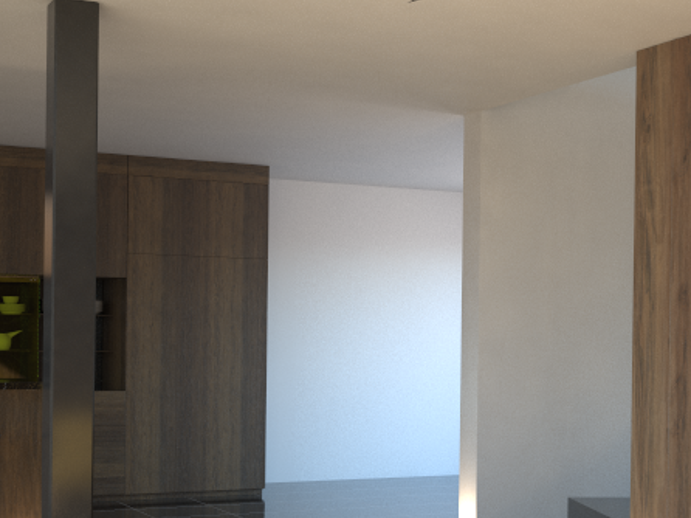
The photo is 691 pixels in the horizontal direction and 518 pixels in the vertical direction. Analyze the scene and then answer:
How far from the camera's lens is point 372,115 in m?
8.75

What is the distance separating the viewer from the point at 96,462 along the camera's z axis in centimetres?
1082

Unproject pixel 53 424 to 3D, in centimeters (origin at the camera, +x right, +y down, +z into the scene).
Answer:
(-120, 69, 585)

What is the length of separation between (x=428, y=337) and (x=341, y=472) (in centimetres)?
151

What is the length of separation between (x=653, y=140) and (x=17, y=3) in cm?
287

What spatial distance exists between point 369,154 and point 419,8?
4.70 metres

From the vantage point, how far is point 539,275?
8484 mm

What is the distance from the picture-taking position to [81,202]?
5947 millimetres

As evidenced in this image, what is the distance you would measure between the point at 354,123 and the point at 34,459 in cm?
296

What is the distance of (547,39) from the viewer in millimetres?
6383

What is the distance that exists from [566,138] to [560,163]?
0.16 meters

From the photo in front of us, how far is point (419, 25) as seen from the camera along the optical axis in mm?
6210

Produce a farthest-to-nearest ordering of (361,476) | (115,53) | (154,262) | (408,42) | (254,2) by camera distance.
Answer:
(361,476) > (154,262) > (115,53) > (408,42) > (254,2)

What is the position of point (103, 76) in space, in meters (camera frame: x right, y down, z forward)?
(-1.30, -0.98, 7.74)

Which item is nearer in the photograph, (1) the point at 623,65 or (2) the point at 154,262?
(1) the point at 623,65

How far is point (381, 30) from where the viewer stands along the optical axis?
6332 mm

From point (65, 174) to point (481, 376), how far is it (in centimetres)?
330

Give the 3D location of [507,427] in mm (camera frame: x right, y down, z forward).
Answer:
(993, 1034, 8378)

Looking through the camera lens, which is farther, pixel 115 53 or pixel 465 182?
pixel 465 182

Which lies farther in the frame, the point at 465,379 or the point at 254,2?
the point at 465,379

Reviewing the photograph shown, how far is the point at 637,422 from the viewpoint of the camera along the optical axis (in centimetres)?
640

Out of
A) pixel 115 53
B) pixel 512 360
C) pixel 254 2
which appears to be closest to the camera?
pixel 254 2

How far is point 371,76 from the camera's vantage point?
7.46 metres
